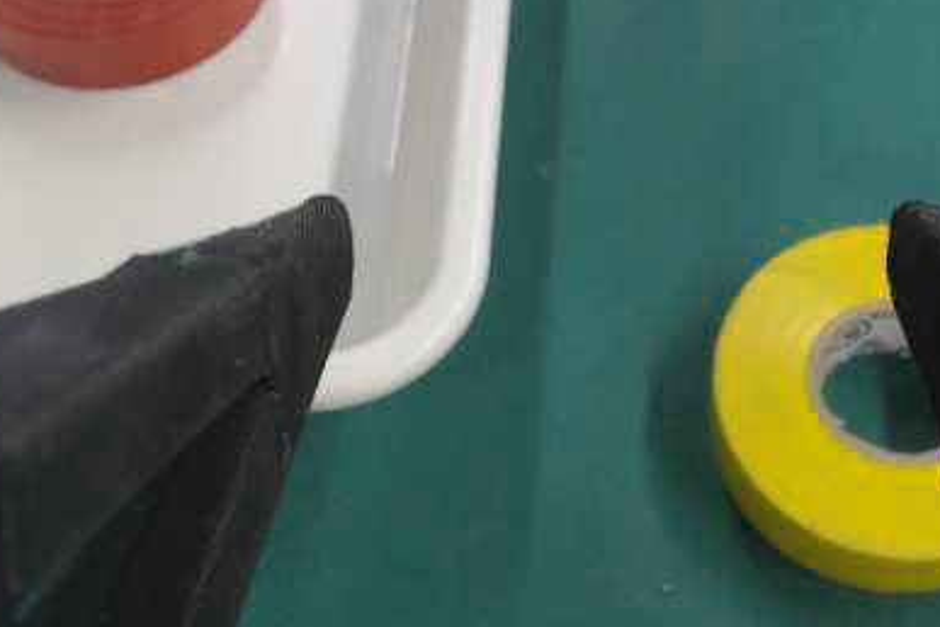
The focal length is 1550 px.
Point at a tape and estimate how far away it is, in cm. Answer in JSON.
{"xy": [863, 513], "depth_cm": 29.6}
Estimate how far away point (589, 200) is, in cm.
35.7
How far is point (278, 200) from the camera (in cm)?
35.4
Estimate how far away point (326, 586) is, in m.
0.306
